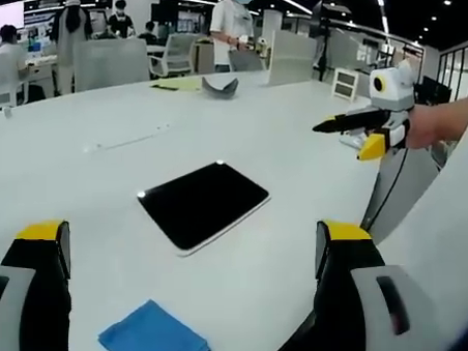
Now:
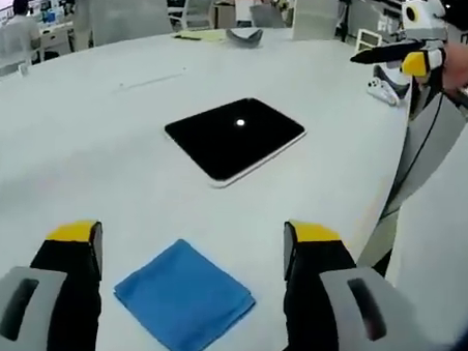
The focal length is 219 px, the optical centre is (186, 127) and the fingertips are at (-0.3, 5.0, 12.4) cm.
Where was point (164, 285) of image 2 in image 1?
[137, 336]
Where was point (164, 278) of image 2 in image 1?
[137, 330]
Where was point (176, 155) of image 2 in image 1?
[146, 225]
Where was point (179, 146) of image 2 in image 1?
[150, 216]
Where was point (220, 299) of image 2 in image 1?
[181, 348]
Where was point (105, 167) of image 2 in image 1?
[84, 231]
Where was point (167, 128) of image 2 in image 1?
[140, 198]
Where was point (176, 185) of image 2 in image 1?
[146, 253]
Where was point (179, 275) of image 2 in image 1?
[149, 329]
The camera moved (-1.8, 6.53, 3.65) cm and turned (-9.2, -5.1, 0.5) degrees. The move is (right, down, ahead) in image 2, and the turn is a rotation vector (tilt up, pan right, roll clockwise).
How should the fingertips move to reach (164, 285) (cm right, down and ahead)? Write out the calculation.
Same point in image 1: (137, 336)
Lens distortion: too large to triangulate
Estimated depth ~ 16.5 cm
Right of the camera ~ -2.1 cm
Down from the camera ~ 14.7 cm
Offset = (right, down, depth) - fingertips = (-2.1, 14.7, 16.5) - (-0.3, 5.0, 12.4) = (-1.8, 9.7, 4.1) cm
If I closed now, would that point be between the fingertips? no
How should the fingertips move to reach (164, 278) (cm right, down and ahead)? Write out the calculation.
Same point in image 1: (137, 330)
Lens distortion: too large to triangulate
Estimated depth ~ 17.1 cm
Right of the camera ~ -2.1 cm
Down from the camera ~ 14.2 cm
Offset = (right, down, depth) - fingertips = (-2.1, 14.2, 17.1) - (-0.3, 5.0, 12.4) = (-1.8, 9.2, 4.7) cm
If I closed now, would that point be between the fingertips? no
